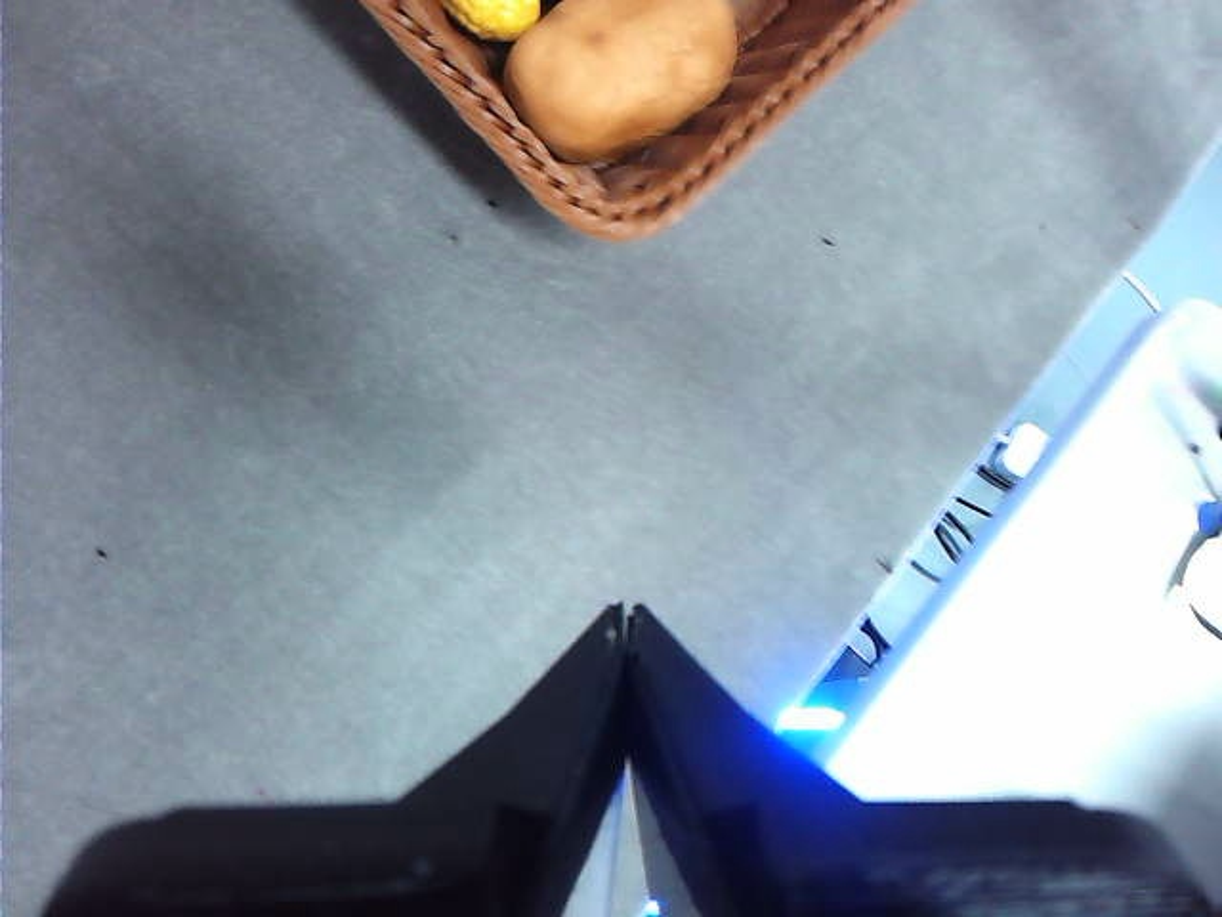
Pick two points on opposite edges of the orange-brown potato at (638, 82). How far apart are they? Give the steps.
Physical size ≈ 10.0 cm
Endpoints: (505, 82), (730, 82)
Apparent size = 730 - 505 = 225 px
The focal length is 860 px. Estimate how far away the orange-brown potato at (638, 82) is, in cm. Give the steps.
Depth = focal length × physical size / apparent size = 860 × 10.0 / 225 = 38.2 cm
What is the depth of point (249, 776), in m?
0.332
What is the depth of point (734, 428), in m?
0.405
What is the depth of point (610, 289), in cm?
40.5
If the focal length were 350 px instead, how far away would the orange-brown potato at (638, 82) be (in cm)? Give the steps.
Depth = focal length × physical size / apparent size = 350 × 10.0 / 225 = 15.6 cm
